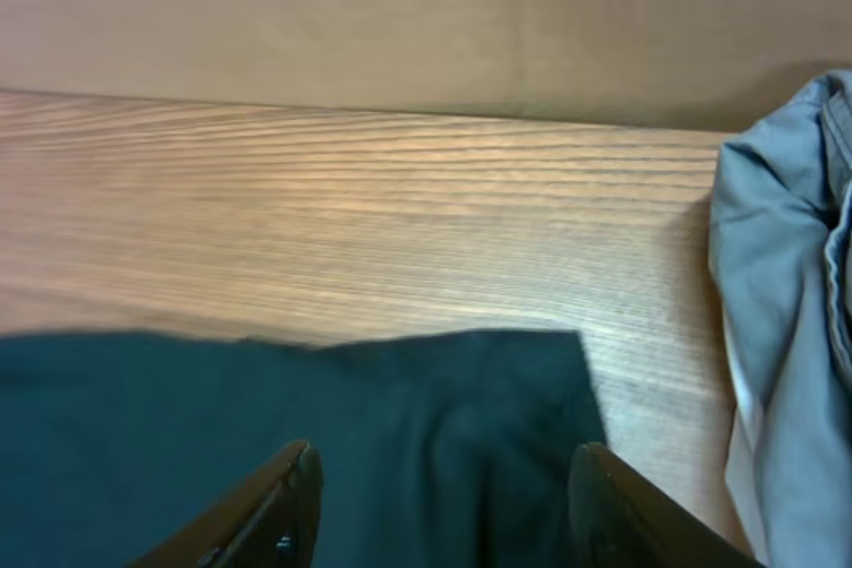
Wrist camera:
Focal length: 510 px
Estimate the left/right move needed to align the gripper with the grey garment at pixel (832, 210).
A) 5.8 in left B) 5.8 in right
B) 5.8 in right
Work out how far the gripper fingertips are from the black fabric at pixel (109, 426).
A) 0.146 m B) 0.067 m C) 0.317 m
C) 0.317 m
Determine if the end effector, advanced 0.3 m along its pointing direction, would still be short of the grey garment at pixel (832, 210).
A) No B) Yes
A) No
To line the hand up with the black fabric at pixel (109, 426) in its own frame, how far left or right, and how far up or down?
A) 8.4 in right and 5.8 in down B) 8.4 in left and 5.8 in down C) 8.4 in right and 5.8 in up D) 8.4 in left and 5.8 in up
B) 8.4 in left and 5.8 in down
